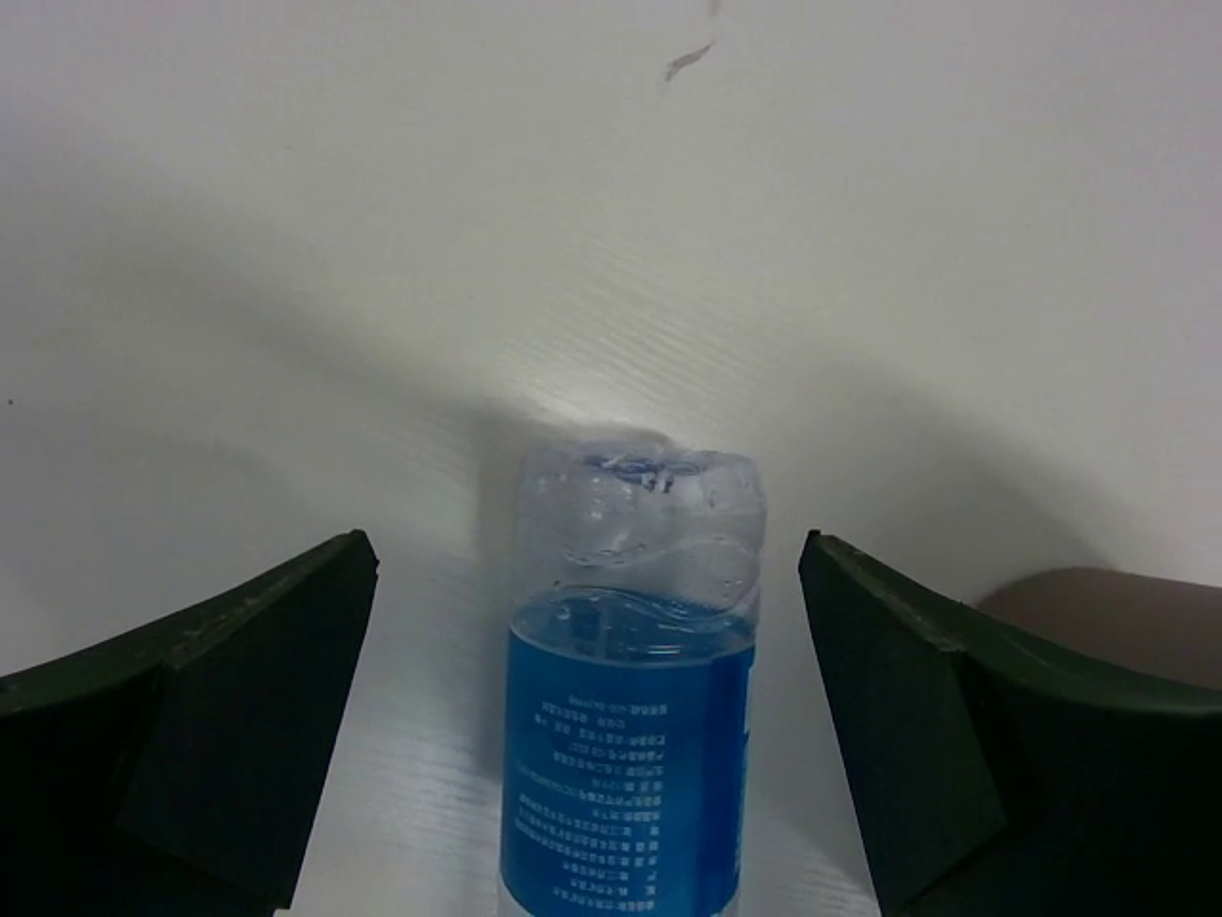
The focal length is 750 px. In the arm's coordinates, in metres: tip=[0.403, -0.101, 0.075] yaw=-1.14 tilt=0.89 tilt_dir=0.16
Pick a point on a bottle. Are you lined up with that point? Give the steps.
Bottle: pixel (638, 533)
Going straight down, the gripper lands at: (535, 528)
Offset right in the picture: about 0.020 m
Offset up in the picture: about 0.000 m
Picture right, in the arm's axes = (cos(yaw), sin(yaw)) = (cos(-1.14), sin(-1.14)) = (0.418, -0.909)
Picture up, in the arm's axes = (-sin(yaw), cos(yaw)) = (0.909, 0.418)
Move = offset right * picture right + offset up * picture up = 0.020 * (0.418, -0.909) + 0.000 * (0.909, 0.418) = (0.008, -0.018) m
New position = tip + move = (0.403, -0.101) + (0.008, -0.018) = (0.411, -0.119) m
Distance to move = sqrt(0.008^2 + (-0.018)^2) = 0.01970 m
Lined up (within 0.02 m)? 0.01970 < 0.02, so yes
